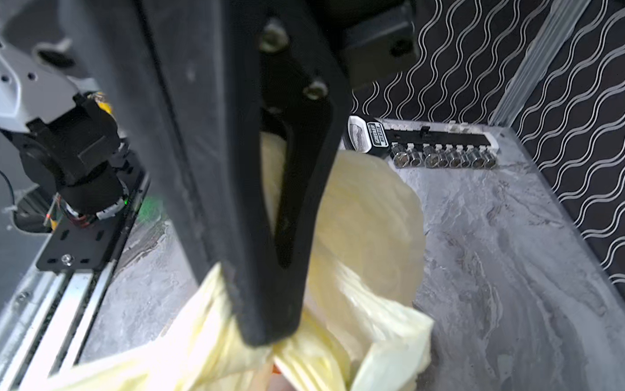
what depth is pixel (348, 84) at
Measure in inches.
4.0 in.

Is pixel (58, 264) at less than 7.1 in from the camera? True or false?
False.

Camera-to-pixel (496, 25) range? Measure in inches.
22.9 in.

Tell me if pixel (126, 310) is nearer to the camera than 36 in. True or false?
True.

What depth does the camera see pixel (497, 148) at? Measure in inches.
22.9 in.

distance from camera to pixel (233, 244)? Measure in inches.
2.5 in.

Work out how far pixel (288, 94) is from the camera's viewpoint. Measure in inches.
3.5 in.

